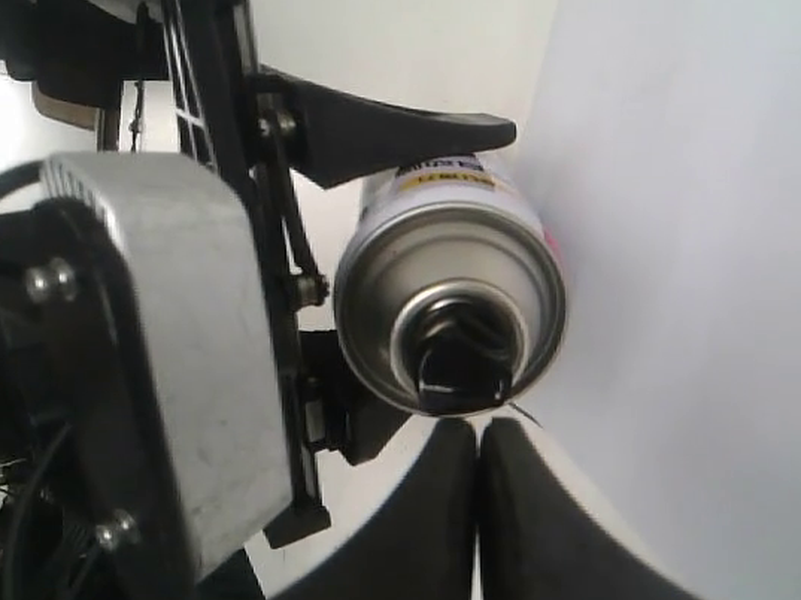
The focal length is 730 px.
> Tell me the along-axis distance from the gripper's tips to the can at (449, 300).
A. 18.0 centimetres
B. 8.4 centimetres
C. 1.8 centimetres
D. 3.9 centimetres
D.
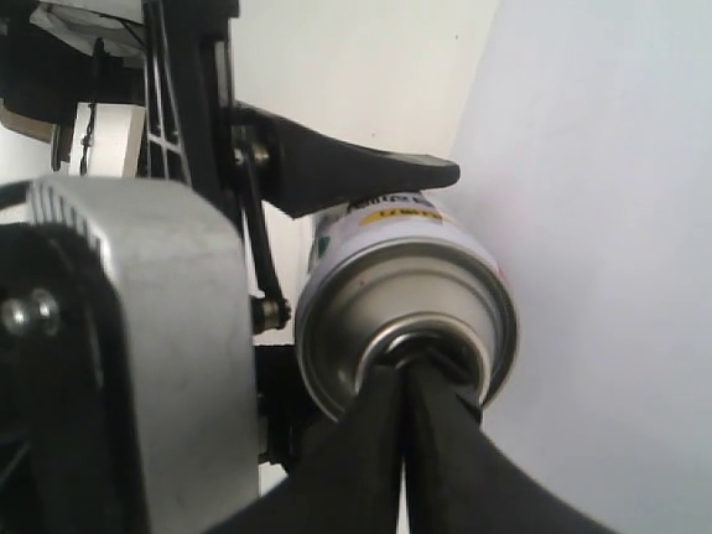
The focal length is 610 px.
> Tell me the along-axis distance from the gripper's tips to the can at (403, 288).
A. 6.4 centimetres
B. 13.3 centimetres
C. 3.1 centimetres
C.
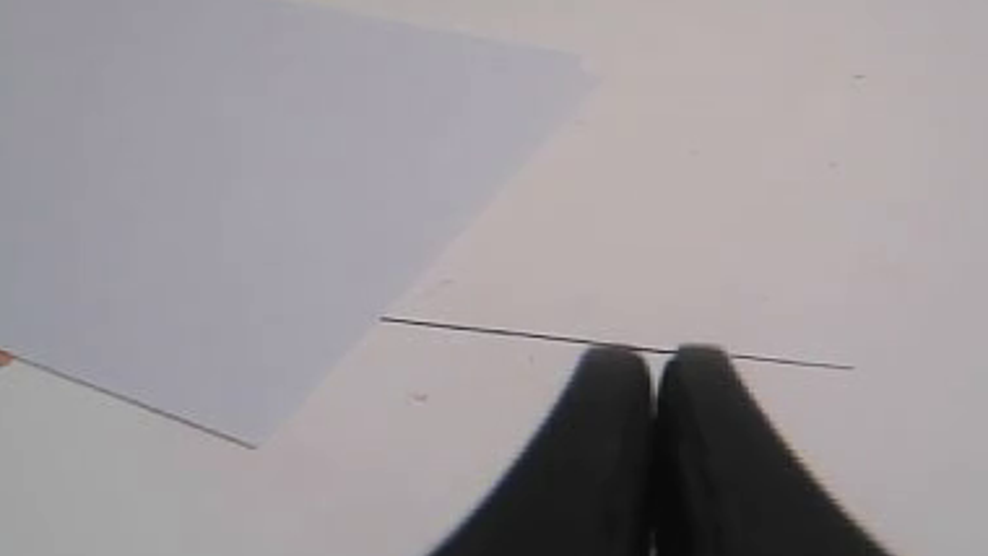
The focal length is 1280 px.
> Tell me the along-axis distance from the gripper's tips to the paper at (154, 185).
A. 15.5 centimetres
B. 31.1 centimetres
B.
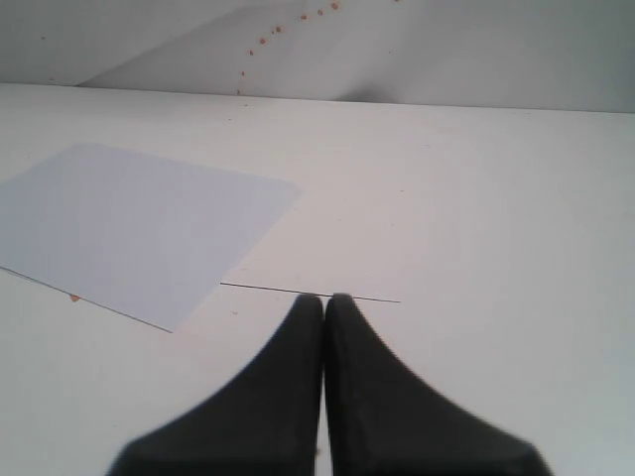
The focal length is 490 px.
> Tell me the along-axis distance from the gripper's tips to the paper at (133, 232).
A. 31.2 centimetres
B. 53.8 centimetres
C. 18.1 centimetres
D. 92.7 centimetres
A.
